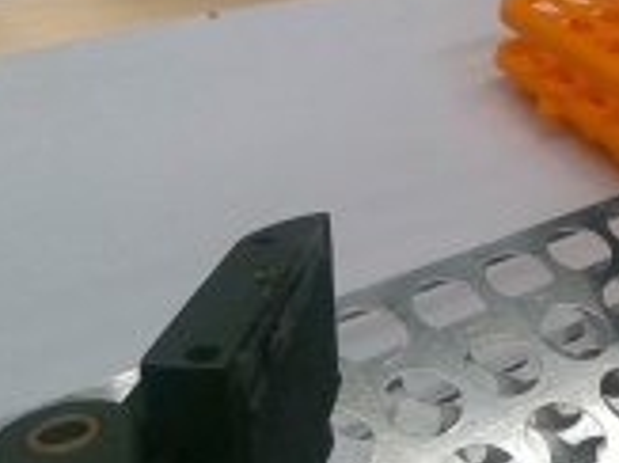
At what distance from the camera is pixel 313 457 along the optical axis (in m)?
0.091

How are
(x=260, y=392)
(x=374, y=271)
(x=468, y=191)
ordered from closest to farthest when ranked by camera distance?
(x=260, y=392) < (x=374, y=271) < (x=468, y=191)

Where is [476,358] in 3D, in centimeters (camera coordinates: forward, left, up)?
(19.4, -4.0, -3.1)

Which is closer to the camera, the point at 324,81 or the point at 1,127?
the point at 1,127

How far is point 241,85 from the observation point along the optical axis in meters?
0.421

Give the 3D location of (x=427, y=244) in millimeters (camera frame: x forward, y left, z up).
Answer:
(335, -49, -5)

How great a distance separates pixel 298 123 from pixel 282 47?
0.228ft

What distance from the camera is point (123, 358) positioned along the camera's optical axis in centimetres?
29.1

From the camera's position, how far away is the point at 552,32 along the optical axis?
0.377 metres

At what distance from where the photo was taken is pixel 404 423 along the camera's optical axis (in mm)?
180

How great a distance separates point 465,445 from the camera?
17.6 centimetres

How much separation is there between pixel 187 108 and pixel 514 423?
265 mm

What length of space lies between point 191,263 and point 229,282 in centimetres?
24.0

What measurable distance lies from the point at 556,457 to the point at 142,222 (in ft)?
0.703

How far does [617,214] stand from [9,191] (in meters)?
0.239

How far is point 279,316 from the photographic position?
3.27 inches

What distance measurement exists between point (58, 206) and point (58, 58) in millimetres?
114

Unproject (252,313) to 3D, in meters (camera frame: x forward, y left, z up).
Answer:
(0.081, 0.005, -0.008)

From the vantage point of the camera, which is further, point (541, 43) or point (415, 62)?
point (415, 62)

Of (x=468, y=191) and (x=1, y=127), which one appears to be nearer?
(x=468, y=191)

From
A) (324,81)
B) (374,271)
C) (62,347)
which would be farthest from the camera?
(324,81)

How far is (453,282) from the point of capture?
0.214 meters

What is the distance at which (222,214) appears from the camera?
0.347 metres
